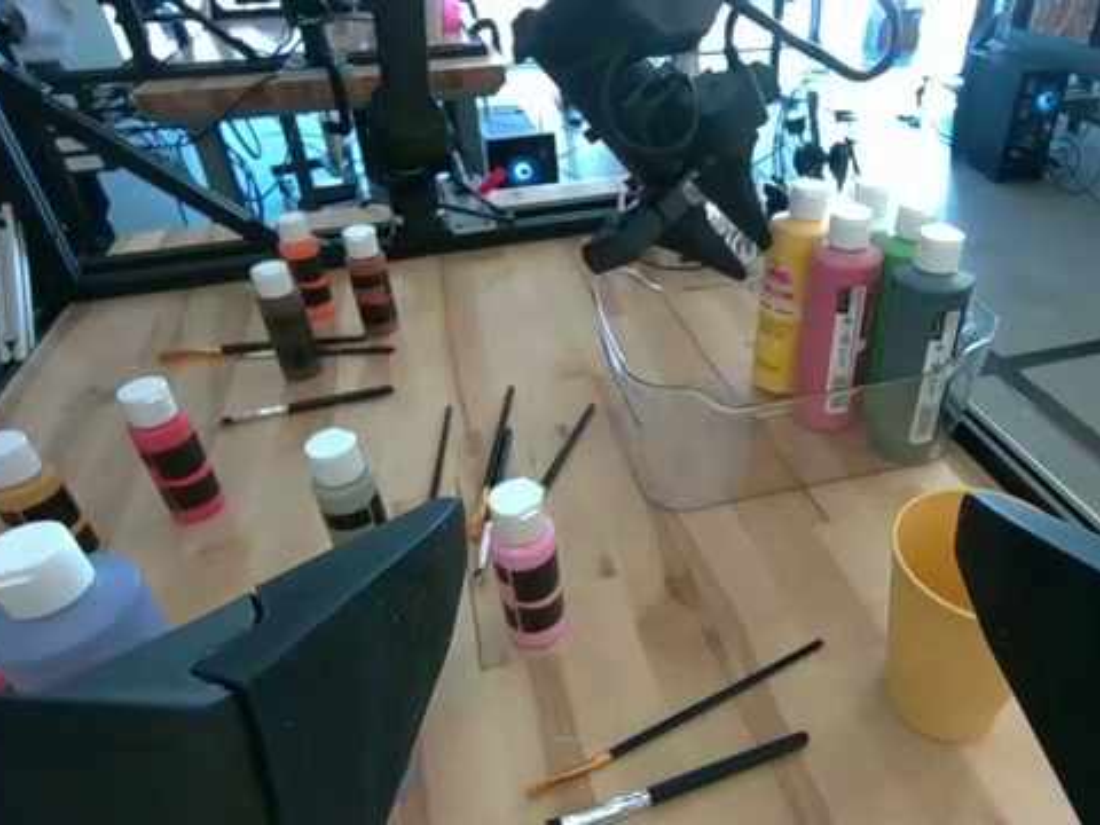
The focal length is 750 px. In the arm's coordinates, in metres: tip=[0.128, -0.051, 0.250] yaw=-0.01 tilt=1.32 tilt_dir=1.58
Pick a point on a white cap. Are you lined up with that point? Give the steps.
White cap: pixel (30, 564)
Where the gripper would land if it went straight down: below the image
Error right in the image: about -0.227 m
Error up in the image: about 0.092 m
Image right, in the arm's axes = (cos(yaw), sin(yaw)) = (cos(-0.01), sin(-0.01)) = (1.000, -0.010)
Image up, in the arm's axes = (-sin(yaw), cos(yaw)) = (0.010, 1.000)
Move = error right * image right + error up * image up = -0.227 * (1.000, -0.010) + 0.092 * (0.010, 1.000) = (-0.226, 0.094) m
New position = tip + move = (0.128, -0.051) + (-0.226, 0.094) = (-0.098, 0.043) m
Distance to move = sqrt((-0.226)^2 + 0.094^2) = 0.245 m
Lined up (within 0.02 m)? 0.245 >= 0.02, so no
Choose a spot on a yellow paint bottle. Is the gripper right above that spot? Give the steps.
Yellow paint bottle: pixel (798, 228)
Where the gripper would land if it went straight down: below the image
Error right in the image: about 0.078 m
Error up in the image: about 0.421 m
Image right, in the arm's axes = (cos(yaw), sin(yaw)) = (cos(-0.01), sin(-0.01)) = (1.000, -0.010)
Image up, in the arm's axes = (-sin(yaw), cos(yaw)) = (0.010, 1.000)
Move = error right * image right + error up * image up = 0.078 * (1.000, -0.010) + 0.421 * (0.010, 1.000) = (0.082, 0.420) m
New position = tip + move = (0.128, -0.051) + (0.082, 0.420) = (0.210, 0.369) m
Distance to move = sqrt(0.082^2 + 0.420^2) = 0.428 m
Lined up (within 0.02 m)? 0.428 >= 0.02, so no
